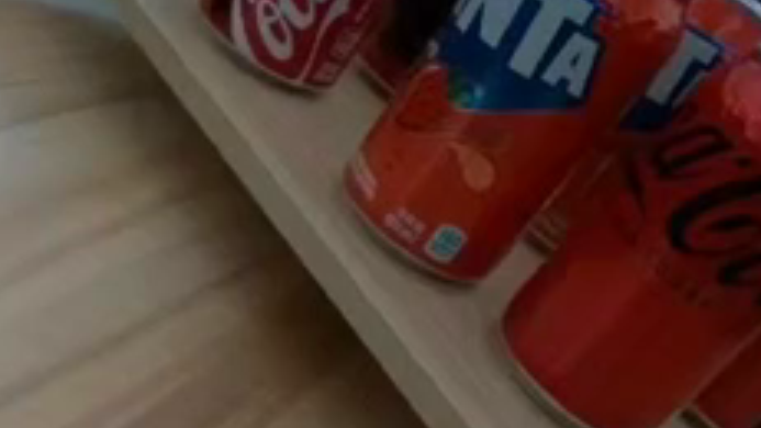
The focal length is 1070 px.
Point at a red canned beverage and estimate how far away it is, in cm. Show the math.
Pixel: (561, 24)
Edges: (443, 32), (584, 145)
Span in pixels = √((584 − 443)² + (145 − 32)²) = 181 px
Real span ≈ 5.7 cm
Depth = focal length × real span / span in pixels = 1070 × 5.7 / 181 = 33.7 cm
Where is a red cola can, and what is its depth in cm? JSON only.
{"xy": [739, 202], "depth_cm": 29.6}
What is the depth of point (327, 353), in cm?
38.2
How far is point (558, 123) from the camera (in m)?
0.33
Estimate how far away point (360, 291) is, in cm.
34.2
